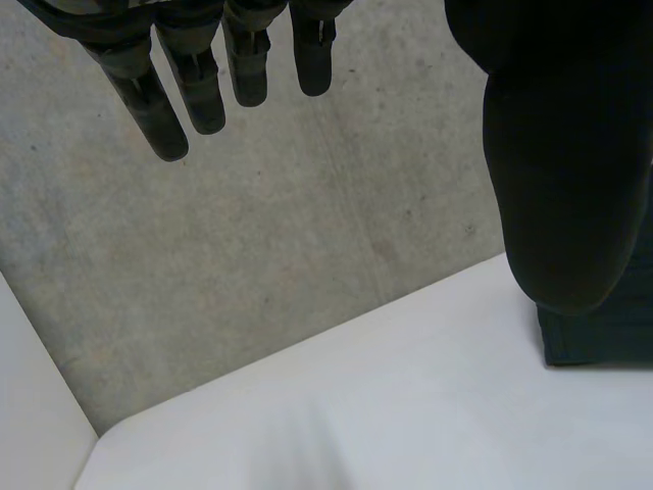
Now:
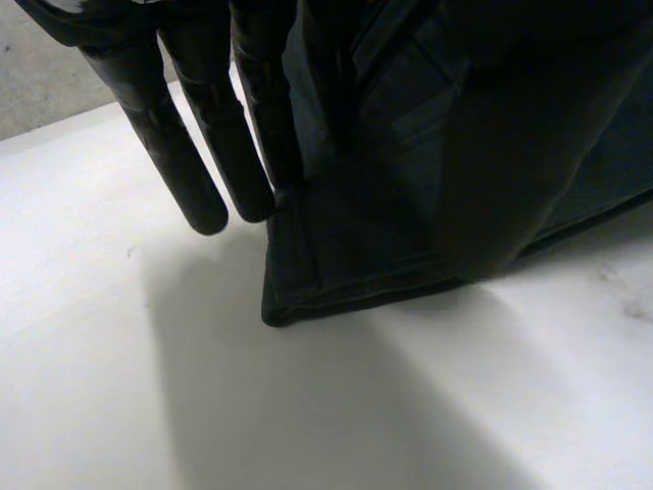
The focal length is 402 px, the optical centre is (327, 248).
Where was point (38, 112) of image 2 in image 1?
[276, 341]
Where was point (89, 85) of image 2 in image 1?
[313, 318]
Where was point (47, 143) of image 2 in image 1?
[291, 378]
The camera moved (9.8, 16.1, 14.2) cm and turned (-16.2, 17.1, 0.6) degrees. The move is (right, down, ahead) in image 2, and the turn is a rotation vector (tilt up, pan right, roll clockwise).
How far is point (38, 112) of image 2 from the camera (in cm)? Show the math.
In image 1: (276, 341)
Lens distortion: small
Without the rotation = (276, 341) rotated by (16.2, -17.1, -0.6) degrees = (148, 229)
Disparity in y = 229 - 112 = 117 px
Pixels from centre = 229 - 248 = -19 px
Depth = (focal length · move down - pixels from centre · move ahead) / disparity = (402 · 16.1 - (-19) · 14.2) / 117 = (6472.2 - (-269.8)) / 117 = 6742 / 117 = 57.6 cm
